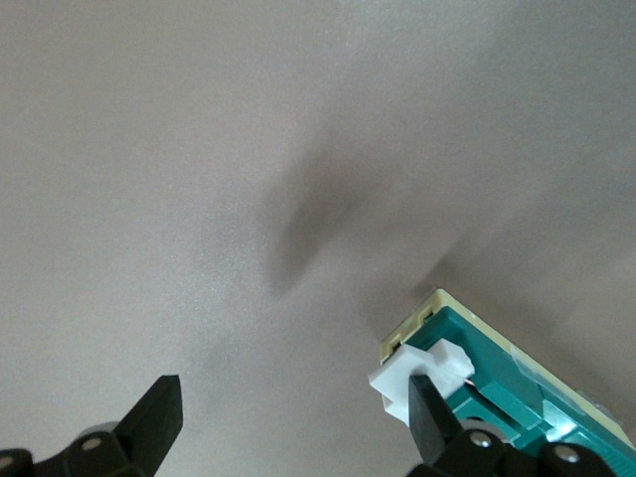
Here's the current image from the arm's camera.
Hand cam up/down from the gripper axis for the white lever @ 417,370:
up
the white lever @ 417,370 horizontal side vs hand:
right
